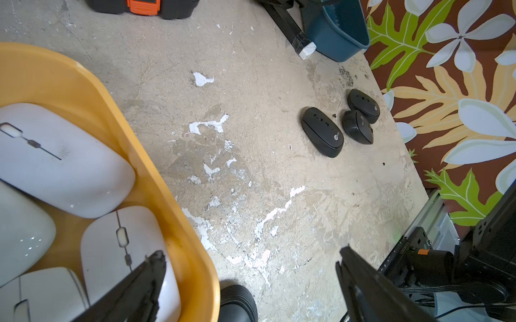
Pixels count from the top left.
[request] gripper aperture needed for the black mice at pixel [322, 133], in mm? Number only.
[reply] 54
[request] Compare the depth of the white mice at pixel [64, 161] and the tabletop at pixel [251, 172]; which is closer to the camera?
[reply] white mice
[request] Tell me which of the black mice at pixel [322, 133] and the yellow bin is more distant from the lens.
[reply] black mice
[request] Tell me the actual length of the black mice at pixel [322, 133]. Report lengths in mm. Number only.
[reply] 92
